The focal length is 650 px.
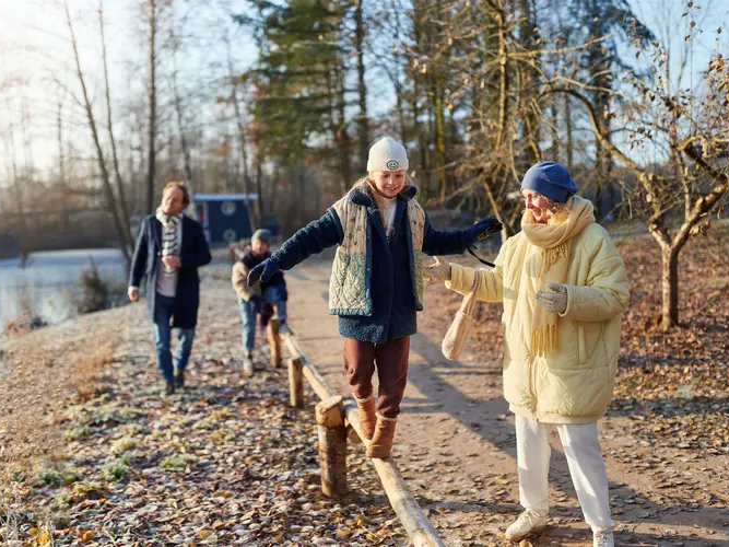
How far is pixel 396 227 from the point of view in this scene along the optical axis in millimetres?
3939

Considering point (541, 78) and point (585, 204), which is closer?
point (585, 204)

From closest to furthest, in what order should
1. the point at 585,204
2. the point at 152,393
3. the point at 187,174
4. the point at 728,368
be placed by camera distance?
1. the point at 585,204
2. the point at 728,368
3. the point at 152,393
4. the point at 187,174

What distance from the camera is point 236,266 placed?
7845 millimetres

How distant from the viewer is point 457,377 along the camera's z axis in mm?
7593

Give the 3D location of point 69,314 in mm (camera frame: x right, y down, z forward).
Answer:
(-8459, 1175, 18679)

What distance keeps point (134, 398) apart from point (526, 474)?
17.4ft

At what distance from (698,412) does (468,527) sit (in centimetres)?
267

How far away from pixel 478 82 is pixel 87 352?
255 inches

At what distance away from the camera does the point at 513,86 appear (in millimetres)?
9108

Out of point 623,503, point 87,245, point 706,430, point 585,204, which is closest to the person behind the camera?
point 585,204

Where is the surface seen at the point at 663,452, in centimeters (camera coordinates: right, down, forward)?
(223, 133, 485)

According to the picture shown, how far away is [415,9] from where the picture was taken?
9492mm

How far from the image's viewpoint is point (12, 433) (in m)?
5.47

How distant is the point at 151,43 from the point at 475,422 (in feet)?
63.8

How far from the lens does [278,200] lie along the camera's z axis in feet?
149

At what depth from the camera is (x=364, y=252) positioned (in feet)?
12.7

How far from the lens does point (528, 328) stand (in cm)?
334

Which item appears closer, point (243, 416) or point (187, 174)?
point (243, 416)

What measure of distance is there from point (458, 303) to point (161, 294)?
6941mm

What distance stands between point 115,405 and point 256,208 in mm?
27167

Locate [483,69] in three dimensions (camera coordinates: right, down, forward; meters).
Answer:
(1.56, -2.67, 8.55)

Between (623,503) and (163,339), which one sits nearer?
(623,503)
